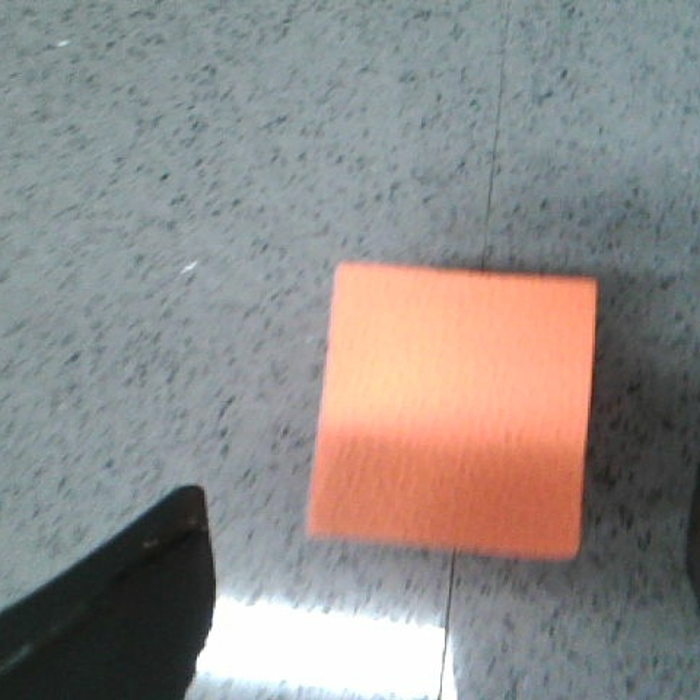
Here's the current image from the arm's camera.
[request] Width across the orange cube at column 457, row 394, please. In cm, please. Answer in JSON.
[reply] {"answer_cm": 6}
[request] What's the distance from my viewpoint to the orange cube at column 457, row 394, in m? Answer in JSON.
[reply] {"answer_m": 0.16}
